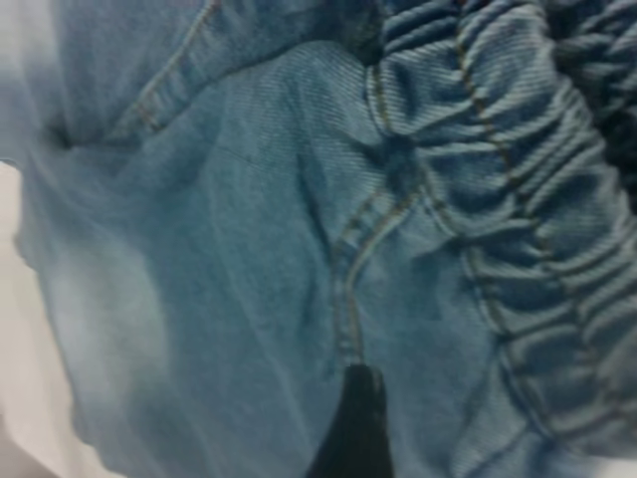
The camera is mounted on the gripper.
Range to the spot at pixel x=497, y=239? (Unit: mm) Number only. 140
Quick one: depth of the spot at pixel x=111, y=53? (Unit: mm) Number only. 284
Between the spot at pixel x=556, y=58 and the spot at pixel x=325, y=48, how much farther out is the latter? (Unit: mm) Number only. 37
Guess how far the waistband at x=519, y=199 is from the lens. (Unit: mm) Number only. 133
